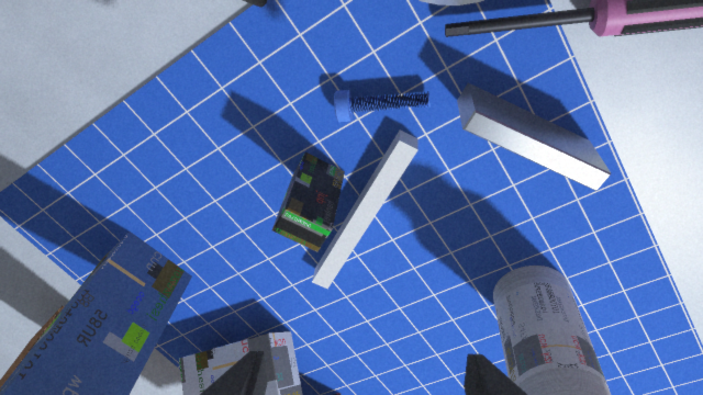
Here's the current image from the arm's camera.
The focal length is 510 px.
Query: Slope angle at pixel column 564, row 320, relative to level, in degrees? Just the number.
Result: 90
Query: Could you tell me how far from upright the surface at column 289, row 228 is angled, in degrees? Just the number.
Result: 90
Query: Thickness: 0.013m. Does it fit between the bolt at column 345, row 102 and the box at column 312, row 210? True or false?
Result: True.
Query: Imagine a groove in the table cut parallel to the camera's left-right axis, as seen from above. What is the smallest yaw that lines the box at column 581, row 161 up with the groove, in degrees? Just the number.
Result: 24
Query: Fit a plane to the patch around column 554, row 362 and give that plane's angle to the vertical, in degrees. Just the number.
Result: 0
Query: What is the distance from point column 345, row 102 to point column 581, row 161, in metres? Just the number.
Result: 0.110
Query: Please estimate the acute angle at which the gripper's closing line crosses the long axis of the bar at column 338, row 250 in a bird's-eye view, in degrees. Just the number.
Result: 63
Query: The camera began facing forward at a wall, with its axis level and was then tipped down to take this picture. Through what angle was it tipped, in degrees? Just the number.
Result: 56
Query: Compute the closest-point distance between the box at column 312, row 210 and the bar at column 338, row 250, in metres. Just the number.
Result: 0.014
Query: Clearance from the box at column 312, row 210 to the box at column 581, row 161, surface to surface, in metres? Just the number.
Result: 0.070
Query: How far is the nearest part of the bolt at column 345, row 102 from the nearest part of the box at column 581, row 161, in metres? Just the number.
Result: 0.013
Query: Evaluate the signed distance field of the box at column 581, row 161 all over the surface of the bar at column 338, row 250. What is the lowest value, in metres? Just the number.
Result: 0.028
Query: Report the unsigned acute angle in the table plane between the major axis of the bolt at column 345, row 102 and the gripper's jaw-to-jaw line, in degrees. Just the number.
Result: 7
